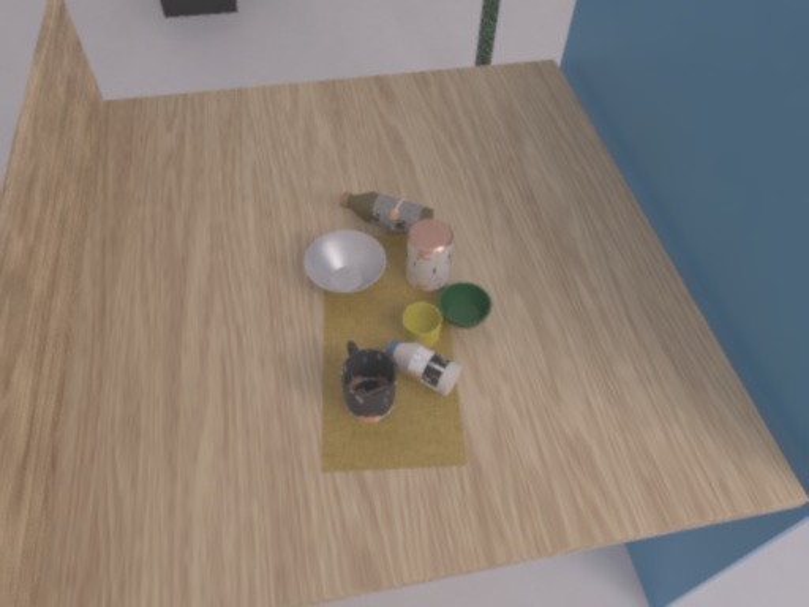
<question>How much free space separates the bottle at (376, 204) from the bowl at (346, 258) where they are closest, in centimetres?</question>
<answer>5.9</answer>
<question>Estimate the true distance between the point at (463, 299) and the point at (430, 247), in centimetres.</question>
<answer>12.3</answer>
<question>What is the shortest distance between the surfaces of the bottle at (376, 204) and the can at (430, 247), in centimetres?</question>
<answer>3.4</answer>
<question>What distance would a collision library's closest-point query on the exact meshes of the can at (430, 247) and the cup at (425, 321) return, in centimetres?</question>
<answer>5.6</answer>
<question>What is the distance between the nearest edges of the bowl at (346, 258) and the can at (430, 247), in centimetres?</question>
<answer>3.7</answer>
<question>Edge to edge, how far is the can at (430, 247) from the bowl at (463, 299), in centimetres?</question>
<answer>2.3</answer>
